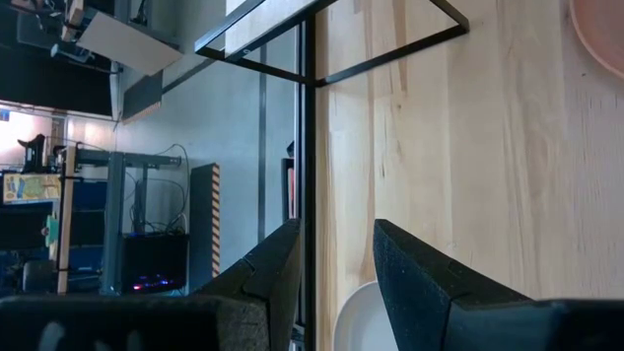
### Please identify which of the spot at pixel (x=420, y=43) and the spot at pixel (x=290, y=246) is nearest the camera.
the spot at pixel (x=290, y=246)

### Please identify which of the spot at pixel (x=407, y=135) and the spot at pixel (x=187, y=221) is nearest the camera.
the spot at pixel (x=407, y=135)

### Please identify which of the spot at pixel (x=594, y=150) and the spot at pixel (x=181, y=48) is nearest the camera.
the spot at pixel (x=594, y=150)

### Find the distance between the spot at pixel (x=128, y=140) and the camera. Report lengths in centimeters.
410.0 cm

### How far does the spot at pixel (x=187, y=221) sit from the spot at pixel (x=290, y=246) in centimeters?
284.7 cm

